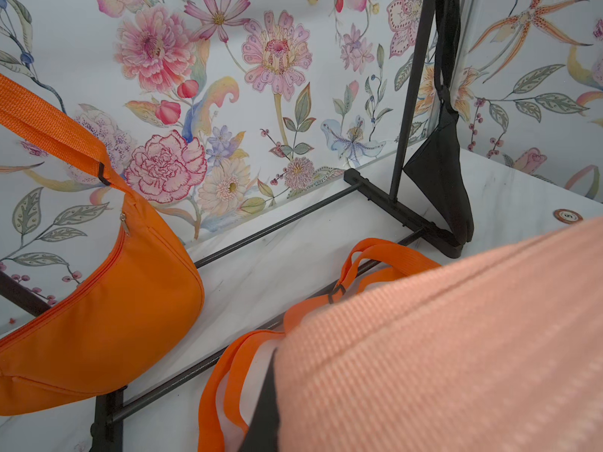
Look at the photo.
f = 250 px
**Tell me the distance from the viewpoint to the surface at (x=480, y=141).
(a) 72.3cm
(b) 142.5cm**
a

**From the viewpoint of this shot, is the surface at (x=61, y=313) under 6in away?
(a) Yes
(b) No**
b

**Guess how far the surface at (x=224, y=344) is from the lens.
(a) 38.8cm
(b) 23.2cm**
a

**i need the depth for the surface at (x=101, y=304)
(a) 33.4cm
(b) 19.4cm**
a

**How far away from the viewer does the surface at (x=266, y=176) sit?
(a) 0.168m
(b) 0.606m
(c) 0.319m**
b

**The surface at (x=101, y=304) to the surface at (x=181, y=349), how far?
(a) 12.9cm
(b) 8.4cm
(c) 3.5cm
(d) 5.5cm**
a

